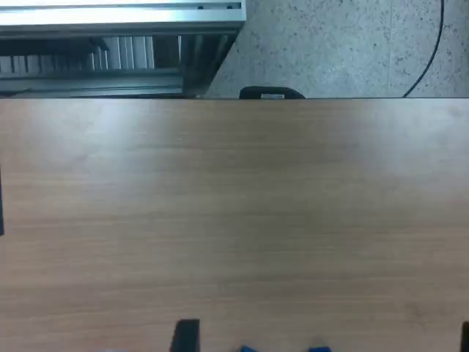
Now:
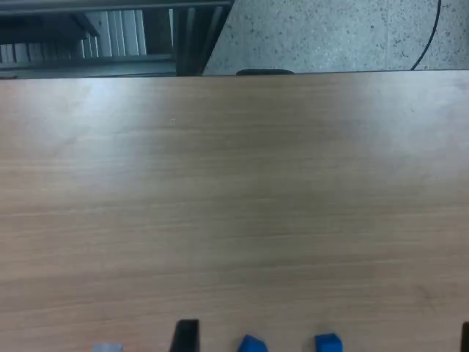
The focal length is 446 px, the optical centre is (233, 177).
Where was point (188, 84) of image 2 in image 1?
[195, 106]
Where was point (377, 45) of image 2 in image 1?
[380, 63]
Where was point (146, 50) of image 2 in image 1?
[154, 62]
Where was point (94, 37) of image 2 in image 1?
[104, 50]
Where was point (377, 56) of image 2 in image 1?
[379, 73]
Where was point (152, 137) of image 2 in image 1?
[159, 155]
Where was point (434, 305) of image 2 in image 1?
[425, 322]
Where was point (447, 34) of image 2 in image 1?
[448, 53]
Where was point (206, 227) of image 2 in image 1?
[208, 242]
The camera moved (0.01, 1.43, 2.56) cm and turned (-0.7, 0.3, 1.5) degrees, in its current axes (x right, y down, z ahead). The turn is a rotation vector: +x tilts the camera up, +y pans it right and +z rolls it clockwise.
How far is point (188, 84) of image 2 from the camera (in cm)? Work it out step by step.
In image 1: (195, 106)
Lens distortion: small
With the camera's turn undone = (195, 106) rotated by (0.7, -0.3, -1.5) degrees = (191, 101)
Shift in y = 101 - 84 = 17 px
Pixels from centre = 101 - 177 = -76 px
Depth = (focal length * move down - pixels from centre * move ahead) / shift = (446 * 1.43 - (-76) * 2.56) / 17 = (637.78 - (-194.56)) / 17 = 832.34 / 17 = 49.0 cm
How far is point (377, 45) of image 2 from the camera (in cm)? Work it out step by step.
In image 1: (380, 63)
Lens distortion: small
With the camera's turn undone = (380, 63) rotated by (0.7, -0.3, -1.5) degrees = (375, 54)
Shift in y = 54 - 45 = 9 px, too small to triangulate
Depth by eye: about 123.7 cm
